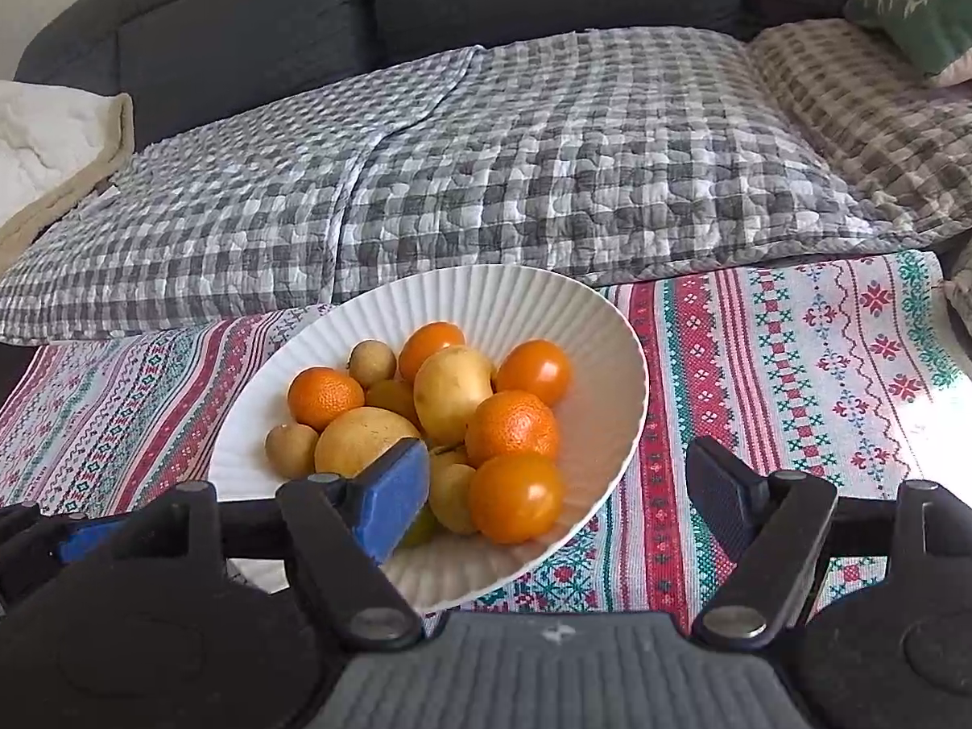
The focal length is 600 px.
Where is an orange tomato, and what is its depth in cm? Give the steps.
Position in the image: (514, 494)
Endpoints: (502, 454), (530, 539)
Size in the image = √((530 − 502)² + (539 − 454)²) = 89 px
True size ≈ 3.1 cm
Distance from the camera = focal length × true size / size in the image = 600 × 3.1 / 89 = 20.9 cm
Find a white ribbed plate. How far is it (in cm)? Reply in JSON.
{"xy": [501, 304], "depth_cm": 31.9}
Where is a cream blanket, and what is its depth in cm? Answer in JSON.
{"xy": [53, 141], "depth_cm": 86.0}
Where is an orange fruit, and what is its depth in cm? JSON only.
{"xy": [321, 392], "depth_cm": 26.5}
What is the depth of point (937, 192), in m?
0.298
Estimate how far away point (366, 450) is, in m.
0.237
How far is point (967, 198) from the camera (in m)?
0.280
